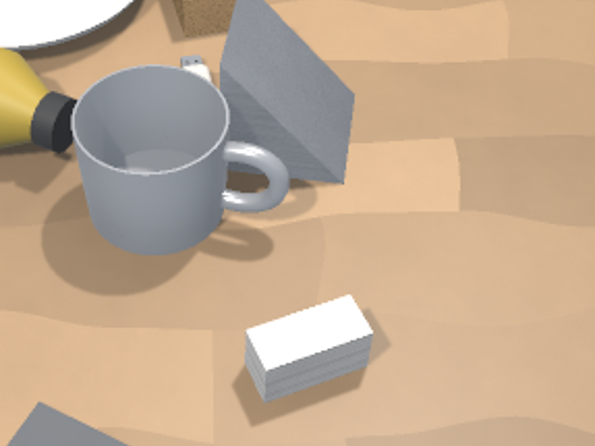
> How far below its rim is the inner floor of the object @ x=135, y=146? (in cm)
5.8
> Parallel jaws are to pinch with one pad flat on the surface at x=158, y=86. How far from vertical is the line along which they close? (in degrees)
89
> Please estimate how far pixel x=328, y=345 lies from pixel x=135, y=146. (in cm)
16.9
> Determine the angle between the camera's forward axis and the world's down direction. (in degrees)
40
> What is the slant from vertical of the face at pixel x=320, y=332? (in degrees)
90
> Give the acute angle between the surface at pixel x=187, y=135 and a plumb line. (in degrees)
3
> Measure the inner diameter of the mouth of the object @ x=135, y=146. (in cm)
7.3
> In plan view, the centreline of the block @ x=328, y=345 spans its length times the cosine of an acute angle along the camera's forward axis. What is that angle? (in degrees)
62
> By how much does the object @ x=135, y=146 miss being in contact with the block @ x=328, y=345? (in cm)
6.3
